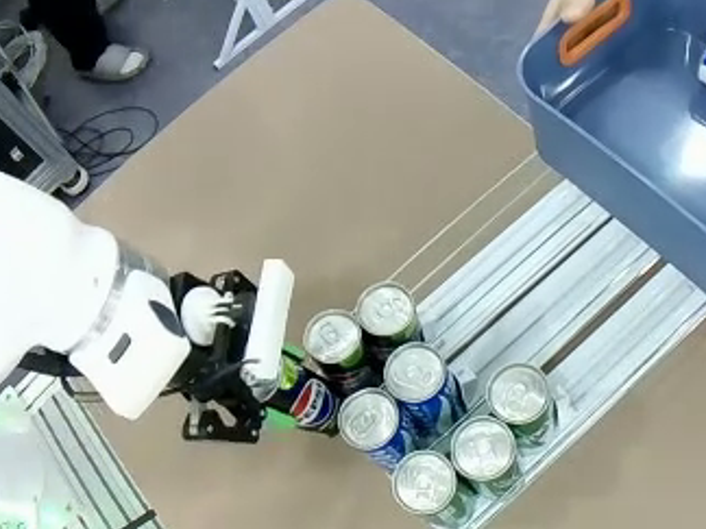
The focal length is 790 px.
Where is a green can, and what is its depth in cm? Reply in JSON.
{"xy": [484, 447], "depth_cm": 61.3}
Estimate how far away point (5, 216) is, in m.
0.400
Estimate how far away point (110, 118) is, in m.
2.091
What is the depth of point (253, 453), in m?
0.790
